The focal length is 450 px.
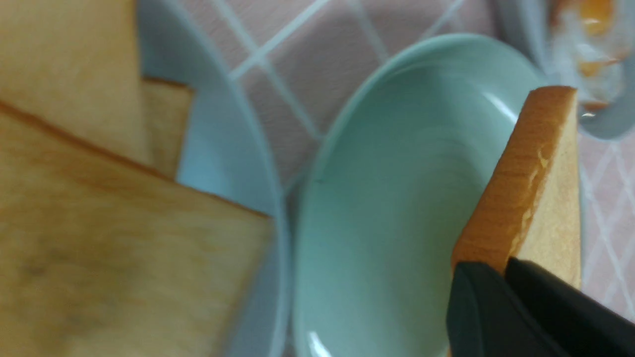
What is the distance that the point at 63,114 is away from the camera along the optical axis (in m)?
0.087

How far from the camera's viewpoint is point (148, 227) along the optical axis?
81 mm

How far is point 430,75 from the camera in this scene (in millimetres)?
194

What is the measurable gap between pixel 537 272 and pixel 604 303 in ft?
0.859

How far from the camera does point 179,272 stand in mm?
83

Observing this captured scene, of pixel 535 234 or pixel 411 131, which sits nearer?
pixel 535 234

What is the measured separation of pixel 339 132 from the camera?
0.162m

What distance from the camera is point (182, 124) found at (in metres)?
0.117

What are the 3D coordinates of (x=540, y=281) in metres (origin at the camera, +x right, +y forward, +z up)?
(0.050, 0.102, -0.022)

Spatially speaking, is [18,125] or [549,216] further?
[549,216]

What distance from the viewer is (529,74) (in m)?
0.211

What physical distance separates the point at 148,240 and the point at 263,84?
85mm

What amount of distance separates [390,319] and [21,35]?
159 mm

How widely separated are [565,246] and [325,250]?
9.3 centimetres

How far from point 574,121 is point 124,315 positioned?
168 millimetres

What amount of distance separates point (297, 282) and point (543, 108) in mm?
110

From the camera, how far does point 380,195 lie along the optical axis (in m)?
0.182

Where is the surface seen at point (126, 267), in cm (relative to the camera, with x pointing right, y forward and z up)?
(-3.4, 7.9, -1.5)

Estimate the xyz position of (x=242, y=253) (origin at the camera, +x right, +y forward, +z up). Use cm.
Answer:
(-1.5, 8.9, -1.4)

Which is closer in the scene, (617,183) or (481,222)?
(481,222)

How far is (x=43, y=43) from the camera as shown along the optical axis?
8.5 cm

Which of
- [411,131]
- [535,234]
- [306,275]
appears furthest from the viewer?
[411,131]

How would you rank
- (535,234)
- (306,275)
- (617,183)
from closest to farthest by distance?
(535,234) → (306,275) → (617,183)
